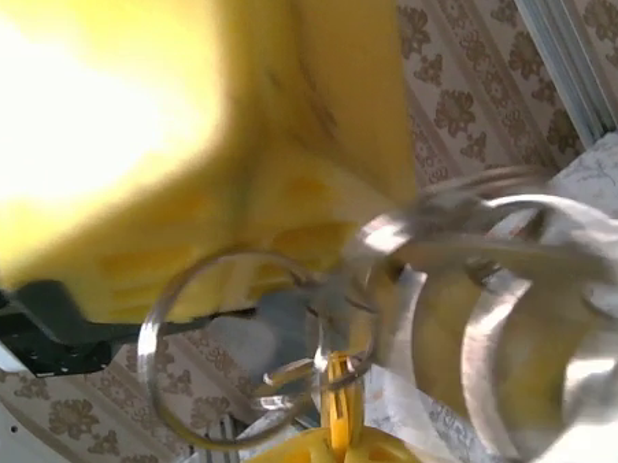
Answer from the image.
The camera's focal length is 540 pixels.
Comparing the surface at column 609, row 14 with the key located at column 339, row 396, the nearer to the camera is the key located at column 339, row 396.
